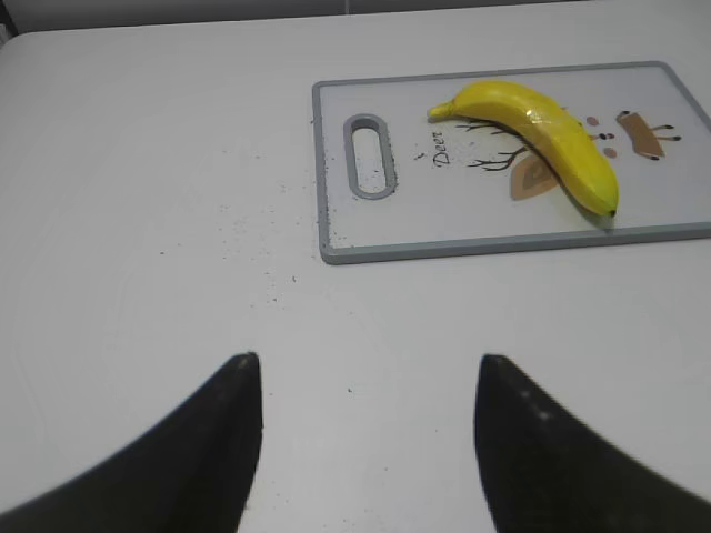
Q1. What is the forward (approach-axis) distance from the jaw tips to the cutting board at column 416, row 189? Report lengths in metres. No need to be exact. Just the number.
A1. 0.35

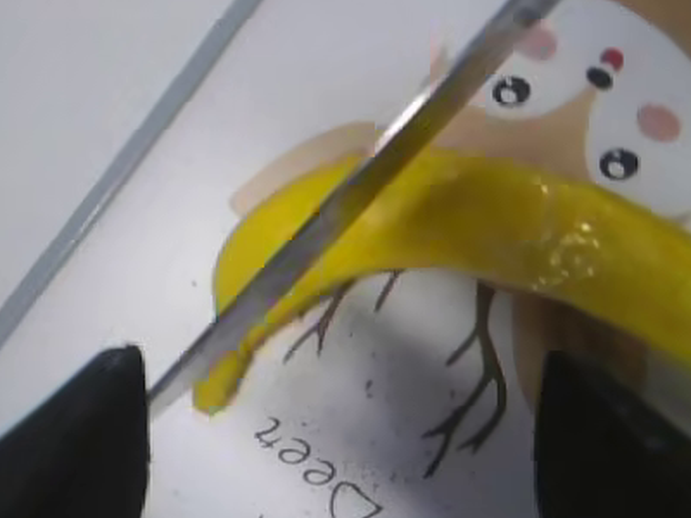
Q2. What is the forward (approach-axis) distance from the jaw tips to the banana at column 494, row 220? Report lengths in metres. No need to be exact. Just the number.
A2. 0.11

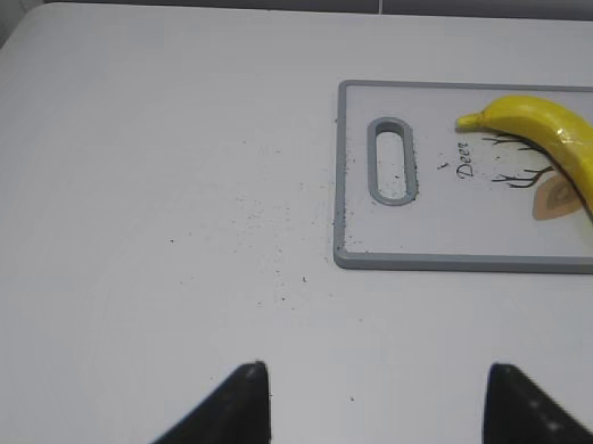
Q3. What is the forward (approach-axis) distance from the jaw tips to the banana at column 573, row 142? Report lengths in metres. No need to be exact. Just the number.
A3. 0.36

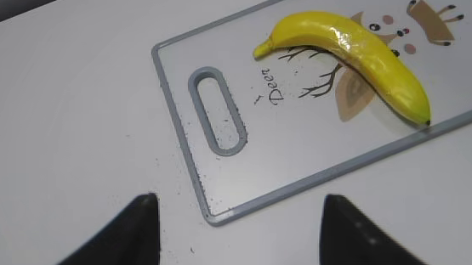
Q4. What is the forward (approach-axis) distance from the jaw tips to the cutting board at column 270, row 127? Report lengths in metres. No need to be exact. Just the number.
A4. 0.29

